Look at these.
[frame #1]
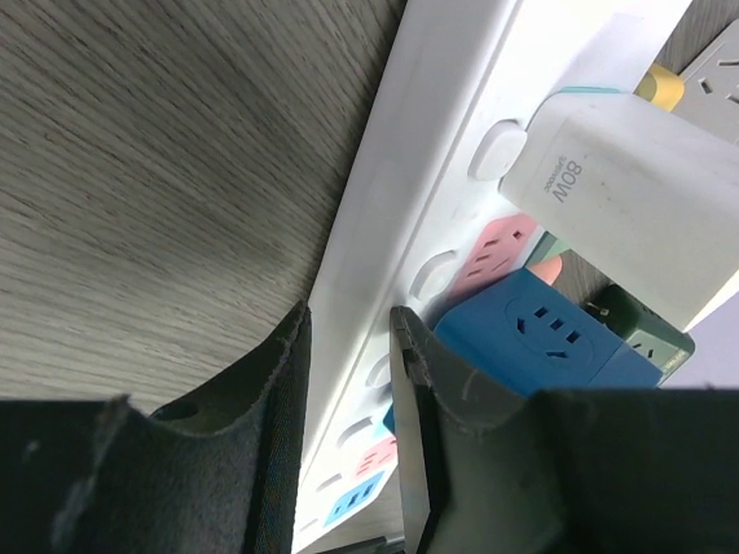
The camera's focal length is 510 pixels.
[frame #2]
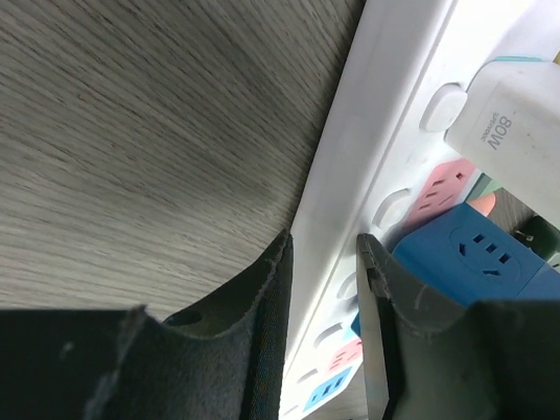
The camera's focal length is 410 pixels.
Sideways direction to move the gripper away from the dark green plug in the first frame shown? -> left
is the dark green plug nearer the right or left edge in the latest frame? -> right
